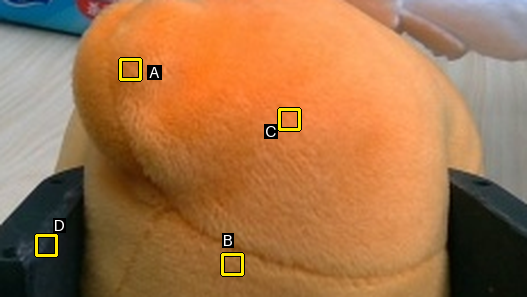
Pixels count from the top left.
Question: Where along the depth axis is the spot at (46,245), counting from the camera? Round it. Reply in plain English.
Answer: Estimated at 7 centimetres.

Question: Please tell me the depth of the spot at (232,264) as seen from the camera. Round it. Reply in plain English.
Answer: Somewhere near 6 centimetres.

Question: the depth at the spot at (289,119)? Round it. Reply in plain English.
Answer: Roughly 6 centimetres.

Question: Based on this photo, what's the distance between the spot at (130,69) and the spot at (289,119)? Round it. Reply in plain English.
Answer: About 2 centimetres apart.

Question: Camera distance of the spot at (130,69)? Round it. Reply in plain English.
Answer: I'd say 6 centimetres.

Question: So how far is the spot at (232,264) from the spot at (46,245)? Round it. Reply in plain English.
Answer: 3 centimetres or so.

